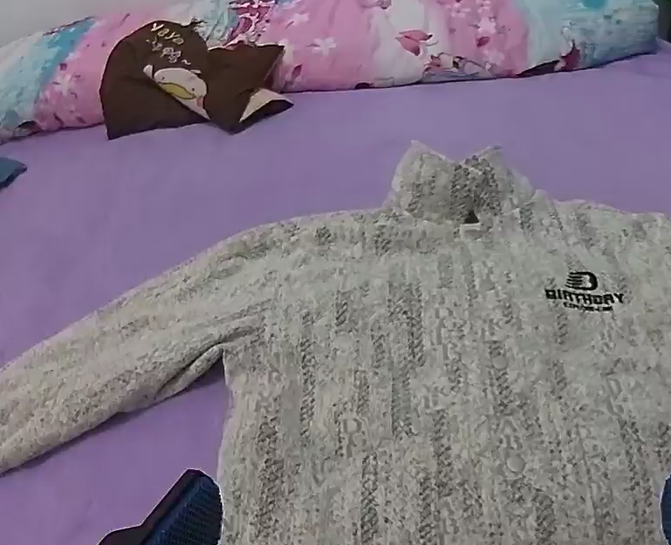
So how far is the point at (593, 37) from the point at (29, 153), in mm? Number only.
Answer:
1366
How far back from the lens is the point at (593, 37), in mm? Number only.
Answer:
1050
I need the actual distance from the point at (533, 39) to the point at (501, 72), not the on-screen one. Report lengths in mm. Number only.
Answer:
117
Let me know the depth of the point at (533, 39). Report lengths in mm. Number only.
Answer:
1090
